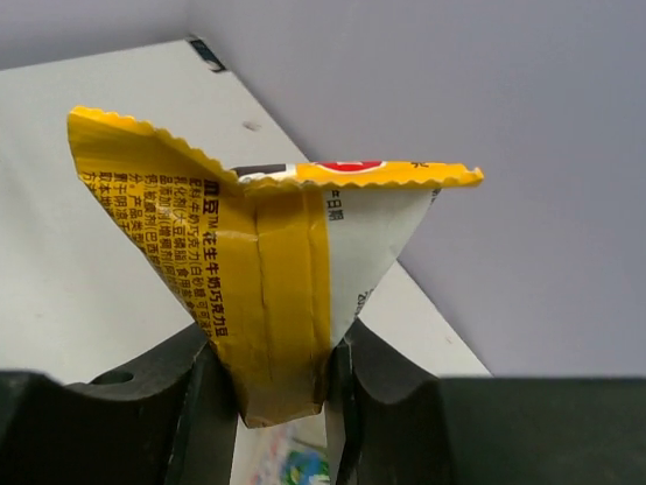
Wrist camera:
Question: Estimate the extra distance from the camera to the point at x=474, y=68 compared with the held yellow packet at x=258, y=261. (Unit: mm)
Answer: 474 millimetres

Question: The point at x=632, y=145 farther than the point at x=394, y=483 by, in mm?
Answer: 410 millimetres

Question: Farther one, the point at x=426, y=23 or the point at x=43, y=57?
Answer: the point at x=43, y=57

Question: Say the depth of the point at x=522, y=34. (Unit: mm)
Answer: 497 millimetres

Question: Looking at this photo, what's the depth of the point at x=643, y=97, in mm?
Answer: 441 millimetres

